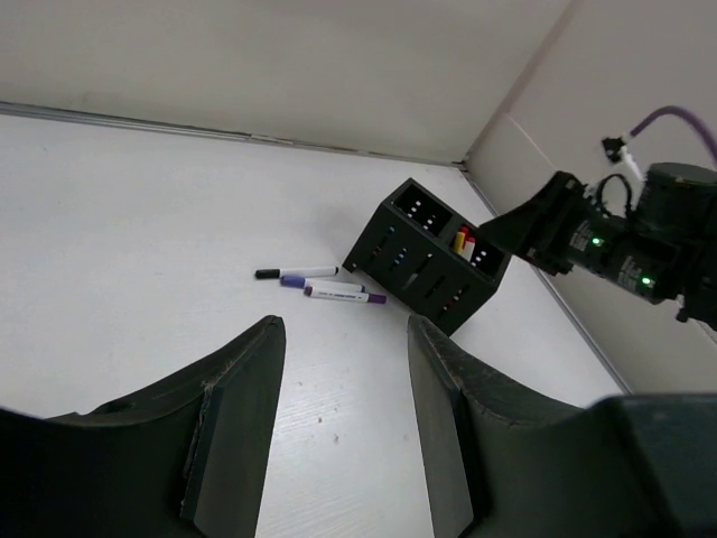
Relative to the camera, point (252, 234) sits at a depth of 61.6 centimeters.
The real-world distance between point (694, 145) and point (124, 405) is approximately 87.8 centimeters.
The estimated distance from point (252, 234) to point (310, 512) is 36.3 centimeters.
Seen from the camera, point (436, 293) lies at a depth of 59.9 centimeters.
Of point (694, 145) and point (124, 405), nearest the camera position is point (124, 405).
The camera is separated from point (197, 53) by 63.5 centimeters.
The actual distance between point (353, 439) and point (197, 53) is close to 57.7 centimeters.
